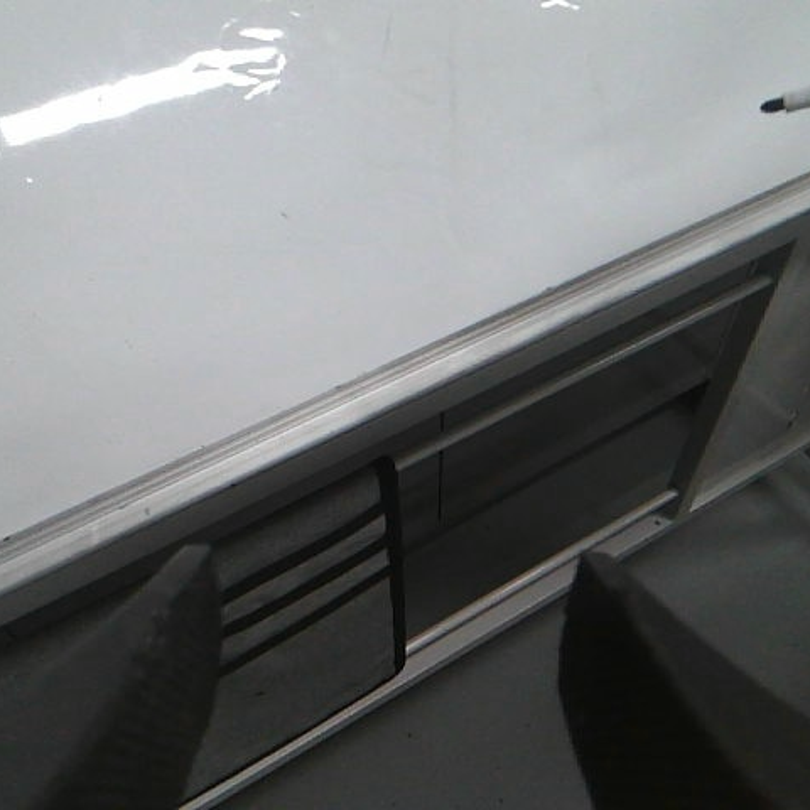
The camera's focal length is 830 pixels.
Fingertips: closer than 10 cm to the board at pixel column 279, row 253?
No

